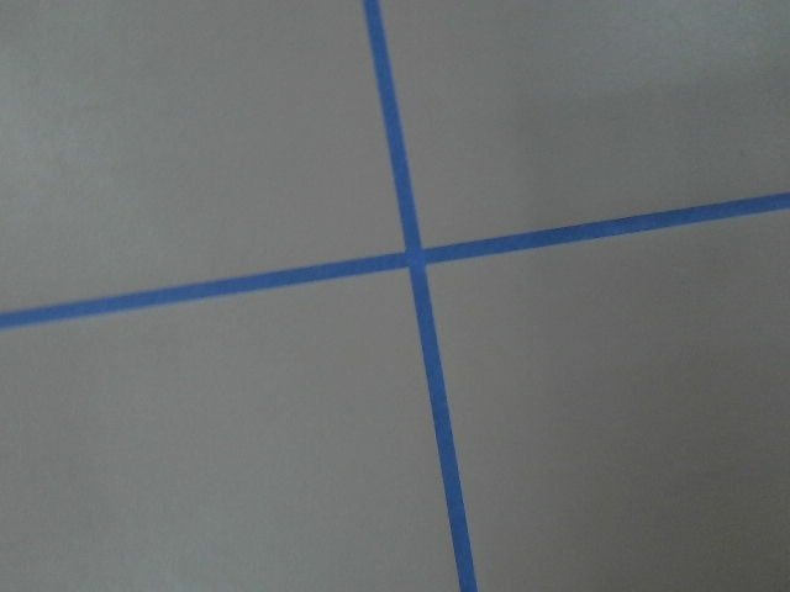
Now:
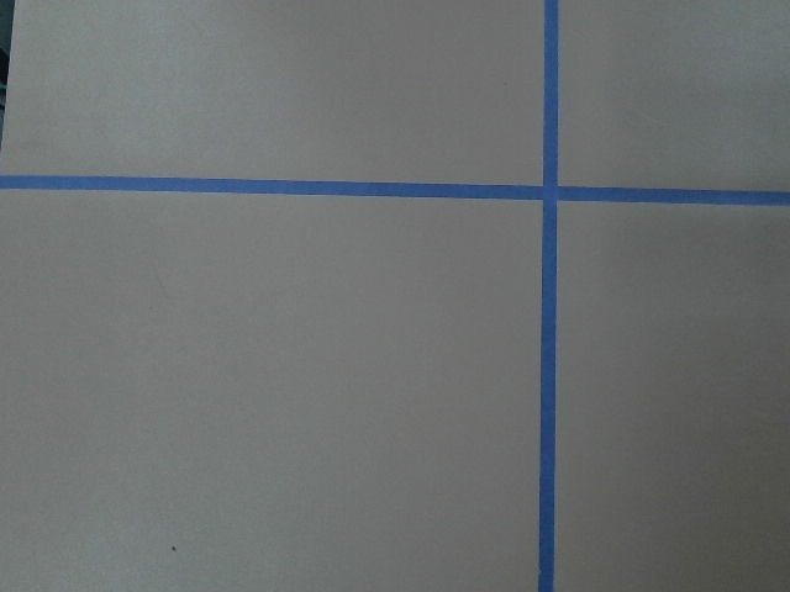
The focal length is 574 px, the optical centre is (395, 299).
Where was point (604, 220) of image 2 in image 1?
[481, 278]
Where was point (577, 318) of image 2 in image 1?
[469, 397]
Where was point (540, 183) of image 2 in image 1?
[401, 249]
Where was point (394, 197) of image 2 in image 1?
[237, 295]
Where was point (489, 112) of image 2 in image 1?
[329, 176]
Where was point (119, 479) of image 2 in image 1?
out of view
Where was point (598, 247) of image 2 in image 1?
[479, 311]
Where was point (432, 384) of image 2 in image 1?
[319, 504]
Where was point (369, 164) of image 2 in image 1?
[201, 261]
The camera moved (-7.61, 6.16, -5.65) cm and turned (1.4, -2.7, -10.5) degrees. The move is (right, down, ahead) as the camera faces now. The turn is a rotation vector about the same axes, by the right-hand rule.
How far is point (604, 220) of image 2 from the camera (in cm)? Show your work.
In image 1: (481, 278)
Lens distortion: small
With the camera's turn undone = (481, 278) rotated by (-1.4, 2.7, 10.5) degrees = (510, 310)
Parallax in x = 510 - 604 = -94 px
Pixels from centre = 510 - 395 = 115 px
Depth = (focal length * move right - pixels from centre * move ahead) / parallax = (574 * (-7.61) - 115 * (-5.65)) / (-94) = (-4368.14 - (-649.75)) / (-94) = -3718.39 / (-94) = 39.6 cm
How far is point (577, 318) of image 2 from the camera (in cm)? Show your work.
In image 1: (469, 397)
Lens distortion: small
With the camera's turn undone = (469, 397) rotated by (-1.4, 2.7, 10.5) degrees = (476, 427)
Parallax in y = 427 - 318 = 109 px
Pixels from centre = 427 - 299 = 128 px
Depth = (focal length * move down - pixels from centre * move ahead) / parallax = (574 * 6.16 - 128 * (-5.65)) / 109 = (3535.84 - (-723.2)) / 109 = 4259.04 / 109 = 39.1 cm
